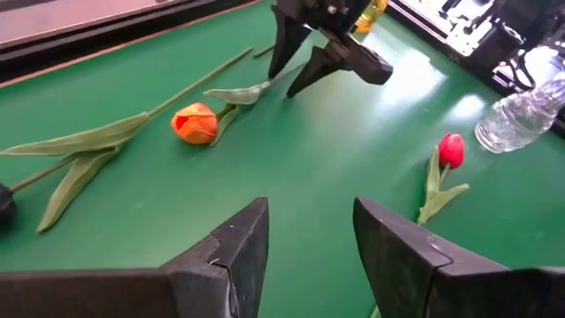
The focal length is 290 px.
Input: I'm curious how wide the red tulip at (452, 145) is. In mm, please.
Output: About 30 mm.
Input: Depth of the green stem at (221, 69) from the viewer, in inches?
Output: I'd estimate 13.1 in.
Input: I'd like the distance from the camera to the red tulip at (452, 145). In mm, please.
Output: It's about 360 mm away.
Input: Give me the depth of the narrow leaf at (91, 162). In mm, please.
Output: Maybe 218 mm.
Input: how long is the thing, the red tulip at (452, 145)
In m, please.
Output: 0.045 m.
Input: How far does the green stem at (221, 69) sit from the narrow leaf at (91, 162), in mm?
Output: Approximately 174 mm.
